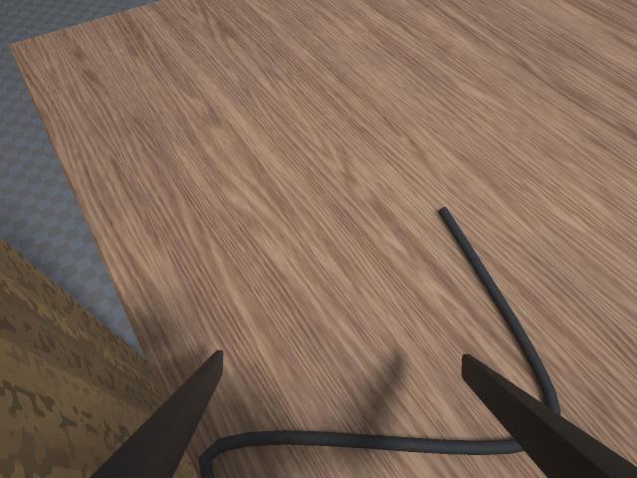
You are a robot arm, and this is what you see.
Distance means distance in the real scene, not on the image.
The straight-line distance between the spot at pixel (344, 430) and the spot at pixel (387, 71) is 28.8 centimetres.
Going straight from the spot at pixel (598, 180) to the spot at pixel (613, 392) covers 15.2 centimetres.
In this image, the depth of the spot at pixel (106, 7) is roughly 178.0 centimetres.
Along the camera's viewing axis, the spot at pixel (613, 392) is 21.2 centimetres out.
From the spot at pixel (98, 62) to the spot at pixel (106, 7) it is 182.2 centimetres.
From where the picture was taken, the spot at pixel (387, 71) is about 35.3 centimetres away.
